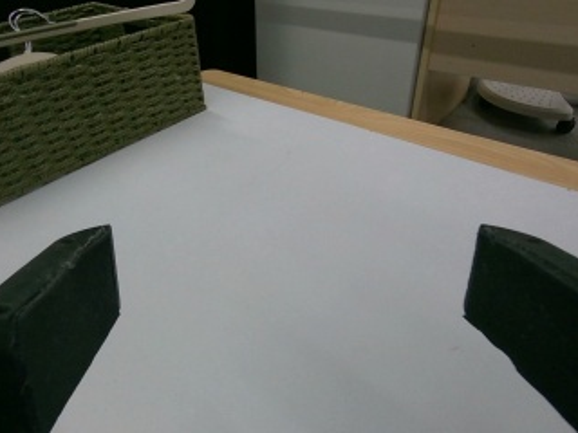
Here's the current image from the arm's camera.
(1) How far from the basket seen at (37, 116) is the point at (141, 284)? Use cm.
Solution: ~22.3 centimetres
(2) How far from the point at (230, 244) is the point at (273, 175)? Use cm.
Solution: ~10.8 centimetres
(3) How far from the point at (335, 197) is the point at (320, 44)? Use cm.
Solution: ~136.1 centimetres
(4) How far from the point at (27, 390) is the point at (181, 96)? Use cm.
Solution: ~48.7 centimetres
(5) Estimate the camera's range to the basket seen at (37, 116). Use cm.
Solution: ~37.3 centimetres
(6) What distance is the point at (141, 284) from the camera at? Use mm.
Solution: ~292 millimetres
